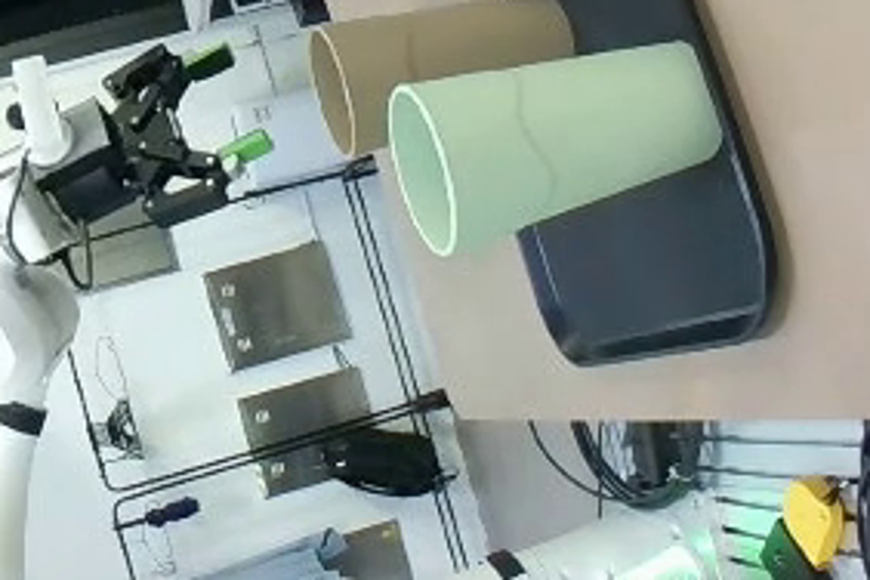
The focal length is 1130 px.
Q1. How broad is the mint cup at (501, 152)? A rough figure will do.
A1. 3 in

